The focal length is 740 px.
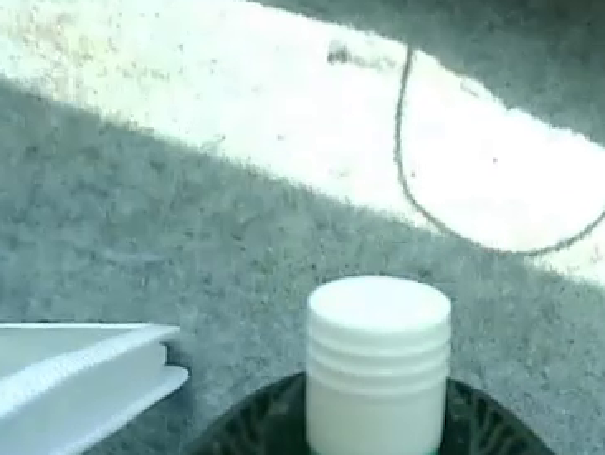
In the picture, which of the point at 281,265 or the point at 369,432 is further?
the point at 281,265

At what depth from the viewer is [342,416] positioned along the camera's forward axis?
10.7 cm

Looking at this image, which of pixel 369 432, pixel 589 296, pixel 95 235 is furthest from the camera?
pixel 95 235

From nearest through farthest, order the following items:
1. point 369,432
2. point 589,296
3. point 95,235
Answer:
point 369,432 < point 589,296 < point 95,235

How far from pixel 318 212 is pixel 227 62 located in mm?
77

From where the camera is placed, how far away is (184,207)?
0.305 metres

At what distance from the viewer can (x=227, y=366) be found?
0.929 feet

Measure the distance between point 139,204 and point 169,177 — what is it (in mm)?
16

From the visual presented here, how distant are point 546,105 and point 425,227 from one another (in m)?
0.073

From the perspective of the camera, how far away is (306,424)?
0.377 feet

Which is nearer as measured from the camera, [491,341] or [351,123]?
[491,341]

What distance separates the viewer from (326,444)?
0.110 metres

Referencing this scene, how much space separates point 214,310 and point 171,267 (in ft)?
0.081

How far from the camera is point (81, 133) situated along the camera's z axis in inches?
12.65

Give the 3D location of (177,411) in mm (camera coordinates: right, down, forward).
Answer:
(-45, 67, 281)

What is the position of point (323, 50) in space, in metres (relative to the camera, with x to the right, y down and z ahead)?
(0.009, -0.074, 0.319)

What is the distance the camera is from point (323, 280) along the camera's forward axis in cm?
28.9

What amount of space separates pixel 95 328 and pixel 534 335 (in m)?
0.163

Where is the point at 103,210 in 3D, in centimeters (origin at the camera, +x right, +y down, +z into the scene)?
(-7.7, -0.6, 30.9)

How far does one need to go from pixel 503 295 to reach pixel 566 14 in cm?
12.7

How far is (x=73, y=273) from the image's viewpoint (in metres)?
0.303

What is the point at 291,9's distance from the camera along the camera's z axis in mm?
327

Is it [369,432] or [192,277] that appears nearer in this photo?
[369,432]
